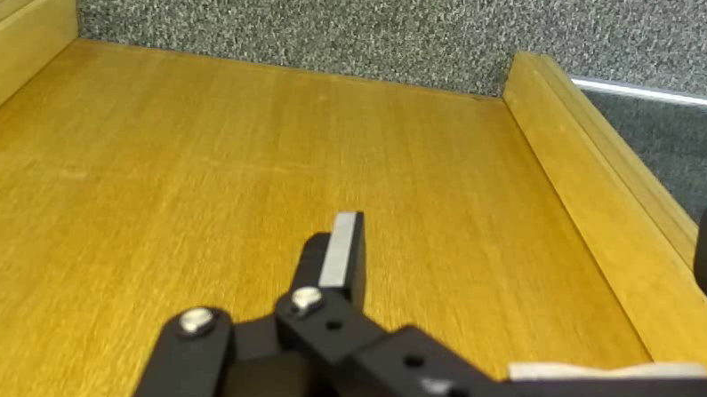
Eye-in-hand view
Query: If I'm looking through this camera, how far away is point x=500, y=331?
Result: 76 cm
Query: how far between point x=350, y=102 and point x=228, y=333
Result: 117 cm
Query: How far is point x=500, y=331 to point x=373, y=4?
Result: 78 cm
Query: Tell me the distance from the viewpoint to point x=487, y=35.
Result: 134 cm
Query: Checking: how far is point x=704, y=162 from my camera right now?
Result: 121 cm
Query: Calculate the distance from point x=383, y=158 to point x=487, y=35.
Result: 44 cm
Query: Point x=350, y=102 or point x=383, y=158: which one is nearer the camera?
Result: Point x=383, y=158
